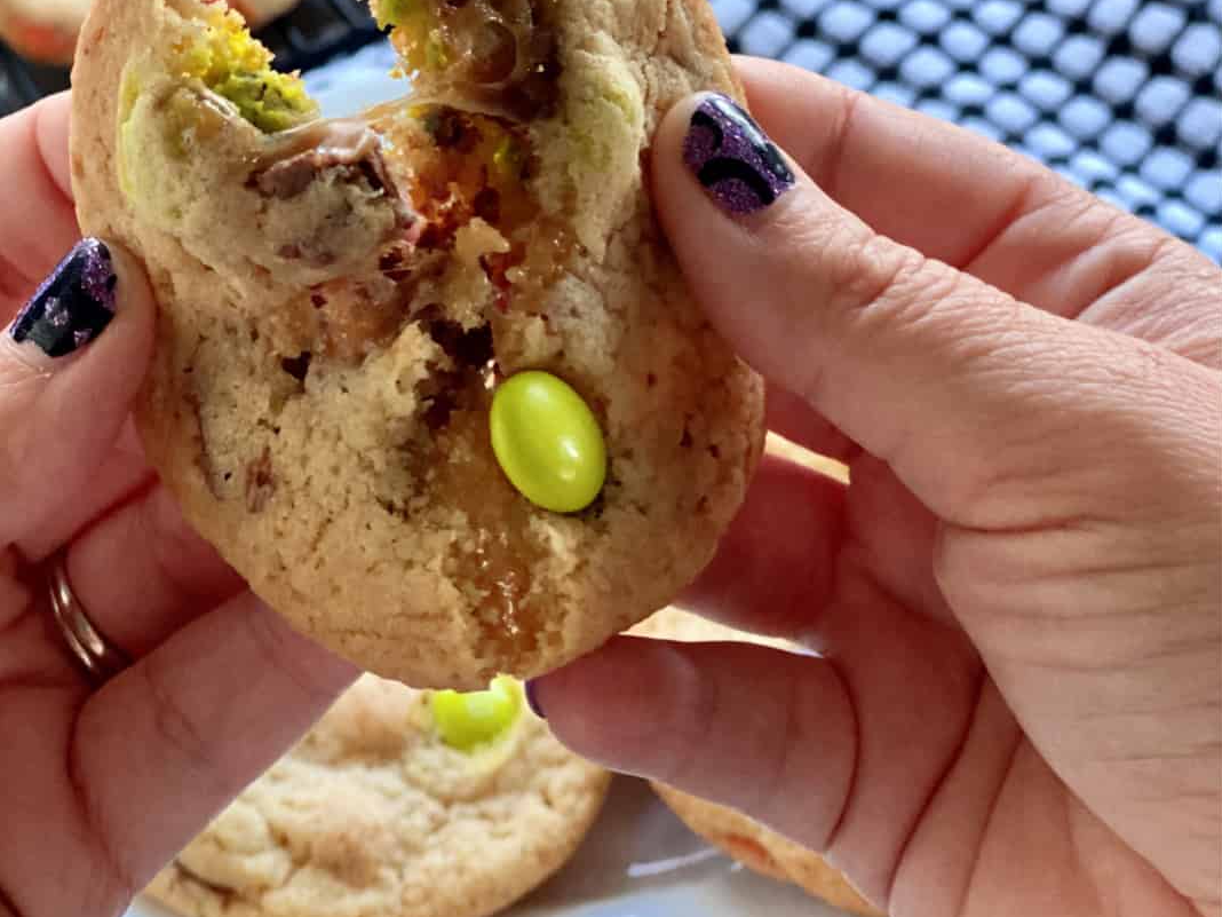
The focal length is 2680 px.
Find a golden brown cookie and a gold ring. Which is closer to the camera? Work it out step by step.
Golden brown cookie: at (431, 270), depth ~ 27.6 cm
Gold ring: at (81, 630), depth ~ 33.0 cm
Compare the depths: 27.6 < 33.0
Answer: golden brown cookie
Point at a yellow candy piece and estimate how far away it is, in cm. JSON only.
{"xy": [547, 441], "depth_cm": 26.8}
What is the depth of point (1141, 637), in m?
0.268
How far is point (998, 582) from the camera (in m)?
0.280
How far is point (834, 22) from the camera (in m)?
0.460
